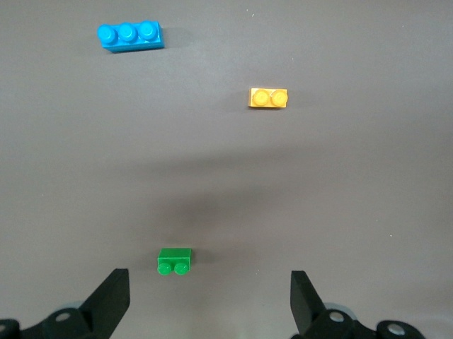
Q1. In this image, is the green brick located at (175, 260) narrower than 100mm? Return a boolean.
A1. True

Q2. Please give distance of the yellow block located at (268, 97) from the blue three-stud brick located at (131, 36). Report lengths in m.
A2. 0.235m

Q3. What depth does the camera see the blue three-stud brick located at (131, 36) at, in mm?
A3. 416mm

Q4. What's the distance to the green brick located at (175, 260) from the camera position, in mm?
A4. 544mm

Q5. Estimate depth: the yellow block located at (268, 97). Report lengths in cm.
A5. 46.1cm

